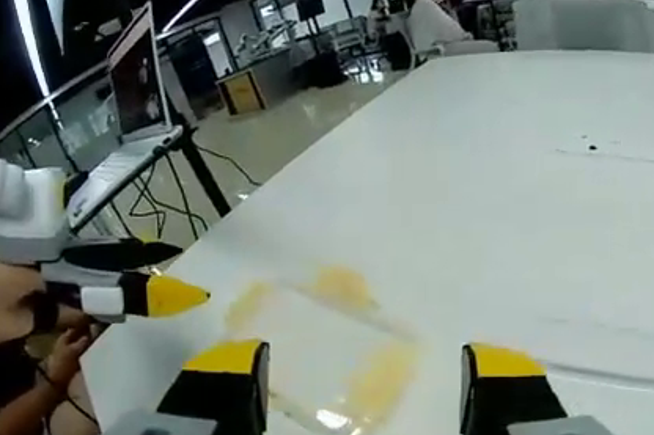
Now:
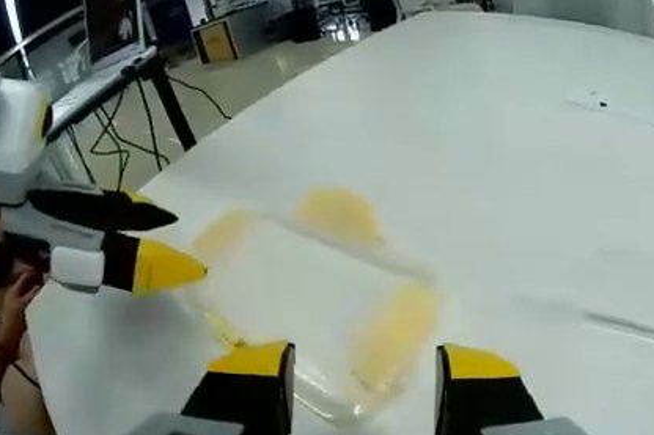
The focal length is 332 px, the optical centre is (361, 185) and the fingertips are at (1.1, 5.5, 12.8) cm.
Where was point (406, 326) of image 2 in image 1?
[393, 374]
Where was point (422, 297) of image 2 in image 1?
[407, 351]
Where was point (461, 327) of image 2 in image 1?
[437, 375]
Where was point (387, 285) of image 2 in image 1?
[381, 342]
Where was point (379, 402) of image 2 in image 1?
[370, 432]
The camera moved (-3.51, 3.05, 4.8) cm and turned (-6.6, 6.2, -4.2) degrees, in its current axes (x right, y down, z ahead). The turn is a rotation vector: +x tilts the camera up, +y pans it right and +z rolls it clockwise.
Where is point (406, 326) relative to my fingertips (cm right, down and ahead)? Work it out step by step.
In image 1: (393, 374)
Lens distortion: large, but it has little effect on this depth
With the camera's turn undone = (393, 374) rotated by (6.6, -6.2, 4.2) degrees = (344, 326)
Shift in x = 344 - 406 = -62 px
Pixels from centre = 344 - 361 = -17 px
Depth = (focal length * move right - pixels from centre * move ahead) / shift = (332 * (-3.51) - (-17) * 4.8) / (-62) = (-1165.32 - (-81.6)) / (-62) = -1083.72 / (-62) = 17.5 cm
Right of the camera: about 2.6 cm
Down from the camera: about 8.0 cm
From the fingertips = (right, down, depth) - fingertips = (2.6, 8.0, 17.5) - (1.1, 5.5, 12.8) = (1.5, 2.5, 4.7) cm
Between the fingers? no
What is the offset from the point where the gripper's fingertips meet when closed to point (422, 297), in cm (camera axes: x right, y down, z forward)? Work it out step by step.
In image 1: (407, 351)
Lens distortion: large, but it has little effect on this depth
With the camera's turn undone = (407, 351) rotated by (6.6, -6.2, 4.2) degrees = (359, 306)
Shift in x = 359 - 422 = -63 px
Pixels from centre = 359 - 361 = -2 px
Depth = (focal length * move right - pixels from centre * move ahead) / shift = (332 * (-3.51) - (-2) * 4.8) / (-63) = (-1165.32 - (-9.6)) / (-63) = -1155.72 / (-63) = 18.3 cm
Right of the camera: about 3.5 cm
Down from the camera: about 6.5 cm
From the fingertips = (right, down, depth) - fingertips = (3.5, 6.5, 18.3) - (1.1, 5.5, 12.8) = (2.4, 1.0, 5.5) cm
Between the fingers? no
